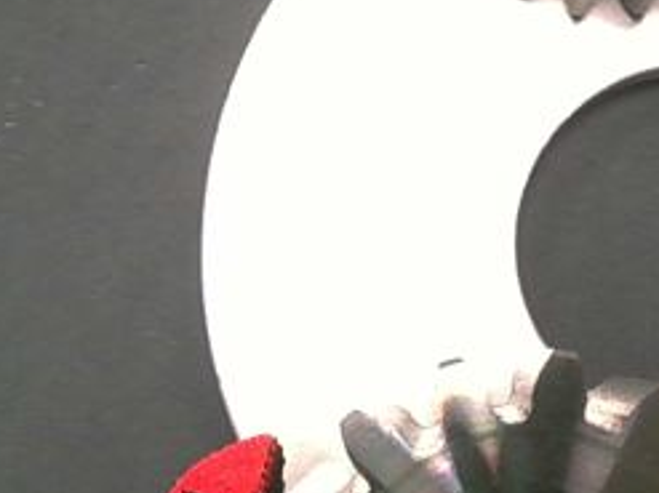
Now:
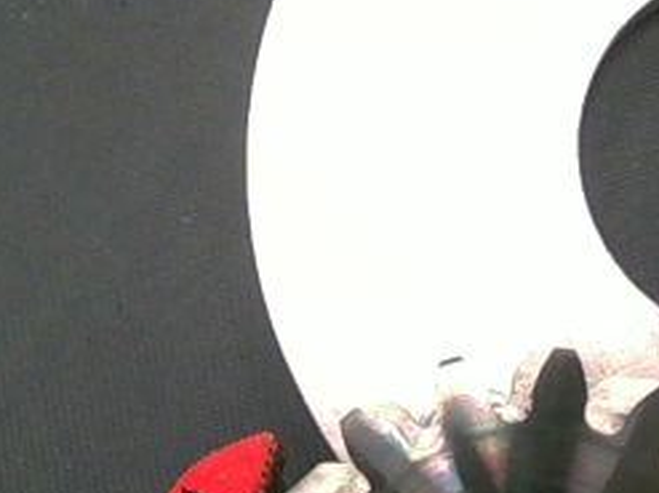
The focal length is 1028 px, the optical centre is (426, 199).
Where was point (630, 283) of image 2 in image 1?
hidden
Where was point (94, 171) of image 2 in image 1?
[62, 287]
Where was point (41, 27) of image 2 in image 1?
[9, 150]
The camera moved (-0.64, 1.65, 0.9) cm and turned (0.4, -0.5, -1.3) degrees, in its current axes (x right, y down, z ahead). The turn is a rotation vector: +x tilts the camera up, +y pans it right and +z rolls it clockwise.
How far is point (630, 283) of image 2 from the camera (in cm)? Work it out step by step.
Same point in image 1: hidden, so can't triangulate
Estimated depth ≈ 13.8 cm
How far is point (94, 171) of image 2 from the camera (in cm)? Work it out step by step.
Same point in image 1: (62, 287)
Lens distortion: small
Without the rotation = (62, 287) rotated by (-0.4, 0.5, 1.3) degrees = (70, 286)
Parallax in y = 286 - 171 = 115 px
Pixels from centre = 286 - 199 = 87 px
Depth = (focal length * move down - pixels from centre * move ahead) / parallax = (1028 * 1.65 - 87 * 0.9) / 115 = (1696.2 - 78.3) / 115 = 1617.9 / 115 = 14.1 cm
